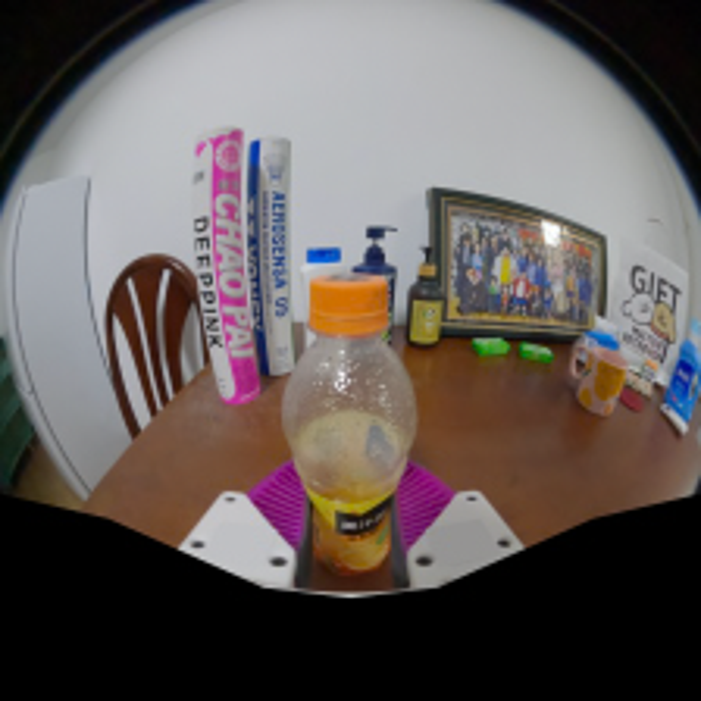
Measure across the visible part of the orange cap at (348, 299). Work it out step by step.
True span ~ 1.7 cm
Opposite edges: (348, 280), (348, 336)
Span in the image = 336 - 280 = 56 px
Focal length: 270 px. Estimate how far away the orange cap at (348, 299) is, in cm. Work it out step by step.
Distance = focal length * true span / span in the image = 270 * 1.7 / 56 = 8.2 cm
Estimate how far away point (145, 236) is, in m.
0.580
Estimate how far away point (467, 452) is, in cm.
29.3
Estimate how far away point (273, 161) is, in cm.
32.2
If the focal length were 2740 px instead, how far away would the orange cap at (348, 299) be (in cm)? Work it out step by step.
Distance = focal length * true span / span in the image = 2740 * 1.7 / 56 = 83.2 cm
